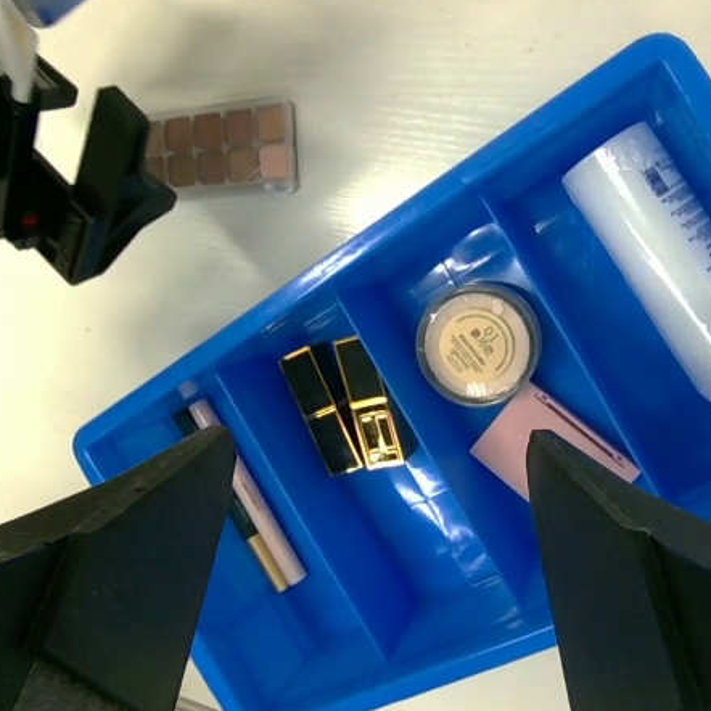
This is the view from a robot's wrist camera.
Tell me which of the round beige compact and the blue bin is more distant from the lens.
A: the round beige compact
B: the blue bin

B

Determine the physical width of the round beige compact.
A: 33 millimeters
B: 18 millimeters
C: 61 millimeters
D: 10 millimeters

C

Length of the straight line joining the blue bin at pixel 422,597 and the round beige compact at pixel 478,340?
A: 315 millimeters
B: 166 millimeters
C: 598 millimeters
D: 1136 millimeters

B

